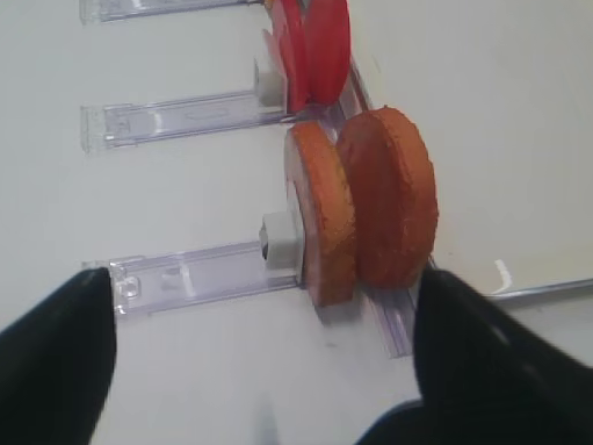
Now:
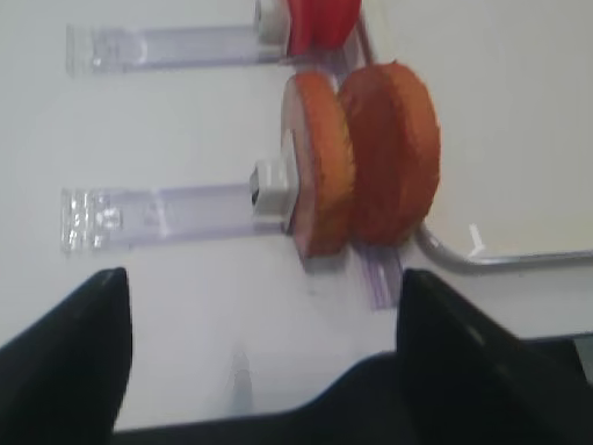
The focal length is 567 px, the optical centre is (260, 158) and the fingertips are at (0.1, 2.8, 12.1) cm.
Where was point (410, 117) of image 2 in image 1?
[403, 156]
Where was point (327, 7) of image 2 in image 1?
[319, 63]
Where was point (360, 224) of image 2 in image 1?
[368, 268]
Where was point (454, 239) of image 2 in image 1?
[469, 278]
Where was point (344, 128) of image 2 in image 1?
[340, 172]
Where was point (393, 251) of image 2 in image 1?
[406, 293]
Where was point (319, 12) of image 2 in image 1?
[312, 68]
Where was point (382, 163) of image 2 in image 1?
[382, 204]
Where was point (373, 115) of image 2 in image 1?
[370, 160]
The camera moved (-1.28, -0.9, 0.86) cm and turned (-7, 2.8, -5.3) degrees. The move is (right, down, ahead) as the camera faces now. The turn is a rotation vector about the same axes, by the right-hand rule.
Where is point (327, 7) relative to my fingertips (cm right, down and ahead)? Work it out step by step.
Match in image 1: (319, 63)
Lens distortion: small
Without the rotation = (319, 63) rotated by (7, -2.8, 5.3) degrees = (304, -5)
Disparity in x = 304 - 327 = -23 px
Pixels from centre = 304 - 260 = 44 px
Depth = (focal length * move right - pixels from centre * move ahead) / disparity = (567 * (-1.28) - 44 * 0.86) / (-23) = (-725.76 - 37.84) / (-23) = -763.6 / (-23) = 33.2 cm
Right of the camera = (x - centre x) * depth / focal length = (327 - 260) * 33.2 / 567 = 3.9 cm
Down from the camera = (y - centre y) * depth / focal length = (7 - 158) * 33.2 / 567 = -8.8 cm
From the fingertips = (right, down, depth) - fingertips = (3.9, -8.8, 33.2) - (0.1, 2.8, 12.1) = (3.8, -11.6, 21.1) cm
Between the fingers? no
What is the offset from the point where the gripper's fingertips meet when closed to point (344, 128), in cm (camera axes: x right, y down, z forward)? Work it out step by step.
Match in image 1: (340, 172)
Lens distortion: small
Without the rotation = (340, 172) rotated by (7, -2.8, 5.3) degrees = (314, 109)
Disparity in x = 314 - 344 = -30 px
Pixels from centre = 314 - 260 = 54 px
Depth = (focal length * move right - pixels from centre * move ahead) / disparity = (567 * (-1.28) - 54 * 0.86) / (-30) = (-725.76 - 46.44) / (-30) = -772.2 / (-30) = 25.7 cm
Right of the camera = (x - centre x) * depth / focal length = (344 - 260) * 25.7 / 567 = 3.8 cm
Down from the camera = (y - centre y) * depth / focal length = (128 - 158) * 25.7 / 567 = -1.4 cm
From the fingertips = (right, down, depth) - fingertips = (3.8, -1.4, 25.7) - (0.1, 2.8, 12.1) = (3.7, -4.2, 13.6) cm
Between the fingers? no
